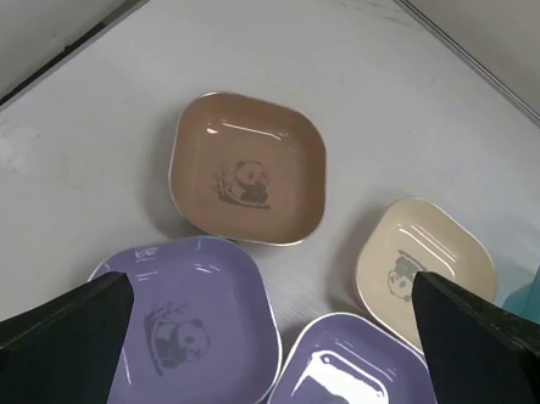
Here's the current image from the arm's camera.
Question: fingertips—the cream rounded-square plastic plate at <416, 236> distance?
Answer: About 385 millimetres.

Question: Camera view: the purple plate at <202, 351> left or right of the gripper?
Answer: Looks like left.

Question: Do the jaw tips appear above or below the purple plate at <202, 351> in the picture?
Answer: The jaw tips appear above the purple plate at <202, 351> in the picture.

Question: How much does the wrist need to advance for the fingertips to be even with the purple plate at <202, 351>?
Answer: It's 88 millimetres.

